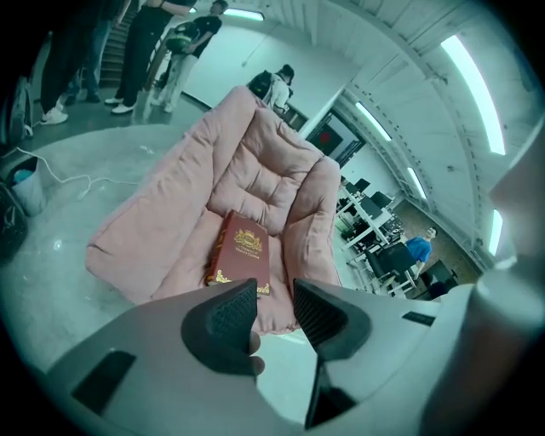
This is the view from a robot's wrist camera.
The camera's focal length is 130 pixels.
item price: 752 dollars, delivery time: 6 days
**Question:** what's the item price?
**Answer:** the item price is 752 dollars.

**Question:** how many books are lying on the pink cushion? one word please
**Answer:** one

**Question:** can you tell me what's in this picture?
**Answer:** a gripper is reaching toward a pink cushioned chair with a dark red book on it, in a big room with people, desks and office chairs in the background.

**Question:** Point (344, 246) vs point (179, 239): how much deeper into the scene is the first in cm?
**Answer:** About 194.2 cm further away.

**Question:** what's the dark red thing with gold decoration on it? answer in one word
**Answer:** book

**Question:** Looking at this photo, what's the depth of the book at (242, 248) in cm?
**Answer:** The book at (242, 248) sits about 38.1 cm away.

